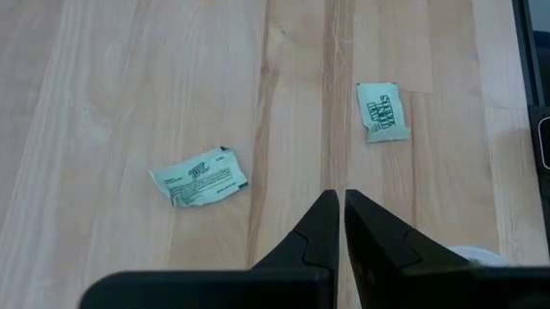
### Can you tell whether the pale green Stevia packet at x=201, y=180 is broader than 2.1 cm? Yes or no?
Yes

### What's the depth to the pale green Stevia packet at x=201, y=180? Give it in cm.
20.3 cm

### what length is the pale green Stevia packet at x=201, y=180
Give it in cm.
4.8 cm

